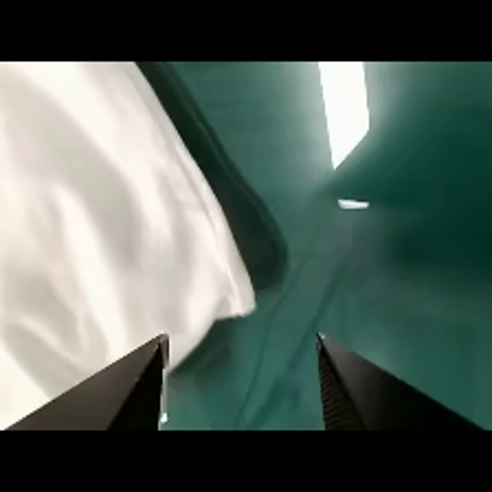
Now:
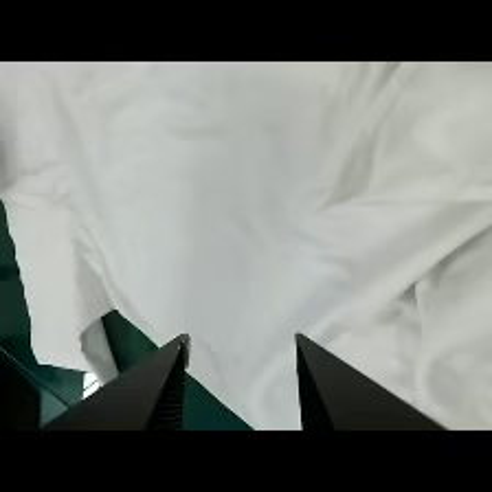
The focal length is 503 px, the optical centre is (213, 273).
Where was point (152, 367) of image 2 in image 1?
on the gripper
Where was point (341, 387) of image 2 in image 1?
on the gripper
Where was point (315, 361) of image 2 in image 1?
on the gripper
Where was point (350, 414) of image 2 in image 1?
on the gripper
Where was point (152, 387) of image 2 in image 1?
on the gripper
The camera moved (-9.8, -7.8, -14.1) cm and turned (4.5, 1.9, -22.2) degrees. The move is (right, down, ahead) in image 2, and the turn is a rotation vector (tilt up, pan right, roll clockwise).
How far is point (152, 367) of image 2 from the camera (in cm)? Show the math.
Match in image 1: it moves with the camera, so can't triangulate
Depth ≈ 13.7 cm
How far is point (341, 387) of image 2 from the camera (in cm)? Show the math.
Match in image 1: it moves with the camera, so can't triangulate
Depth ≈ 12.8 cm
